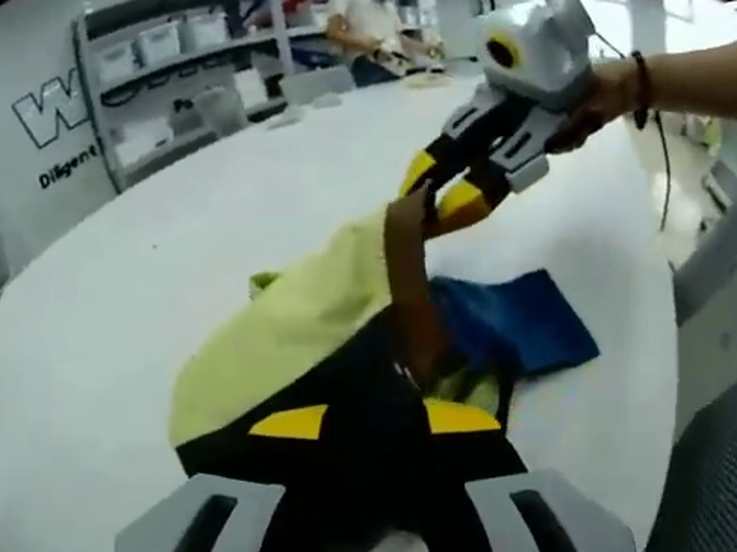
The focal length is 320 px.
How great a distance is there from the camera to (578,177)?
364 millimetres

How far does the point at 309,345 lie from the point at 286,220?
27.4 cm

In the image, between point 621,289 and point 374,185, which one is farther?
point 374,185

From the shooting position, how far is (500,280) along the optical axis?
0.798ft

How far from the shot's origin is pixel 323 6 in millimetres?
2127

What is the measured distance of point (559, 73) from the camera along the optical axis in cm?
14.6

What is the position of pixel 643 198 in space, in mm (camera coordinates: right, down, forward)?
(366, -96, 300)

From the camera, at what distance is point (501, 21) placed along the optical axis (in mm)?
145

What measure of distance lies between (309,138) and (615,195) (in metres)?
0.642

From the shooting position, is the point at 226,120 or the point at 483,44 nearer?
the point at 483,44

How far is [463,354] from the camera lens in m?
0.147

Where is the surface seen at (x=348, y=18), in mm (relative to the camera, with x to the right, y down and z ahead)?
(-111, -1330, 1275)

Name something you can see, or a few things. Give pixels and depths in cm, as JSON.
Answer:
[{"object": "garment", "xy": [294, 334], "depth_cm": 14.1}, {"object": "white table", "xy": [111, 303], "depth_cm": 30.7}, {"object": "blue template", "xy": [519, 318], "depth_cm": 20.7}]

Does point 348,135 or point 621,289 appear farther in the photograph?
point 348,135

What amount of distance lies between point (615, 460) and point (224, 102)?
161.9cm

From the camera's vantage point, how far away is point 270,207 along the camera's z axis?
0.421 meters

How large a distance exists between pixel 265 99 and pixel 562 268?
2.509 meters

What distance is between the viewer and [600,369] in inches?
6.40
